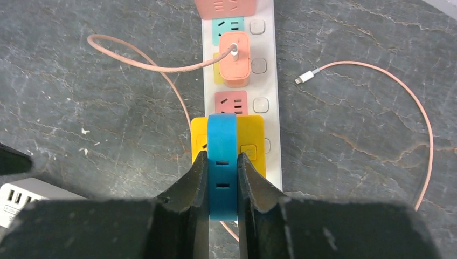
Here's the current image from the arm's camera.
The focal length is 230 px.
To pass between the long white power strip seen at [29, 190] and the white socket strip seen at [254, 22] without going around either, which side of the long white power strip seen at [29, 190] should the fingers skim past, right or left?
right
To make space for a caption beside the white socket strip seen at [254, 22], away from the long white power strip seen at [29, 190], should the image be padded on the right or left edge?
right
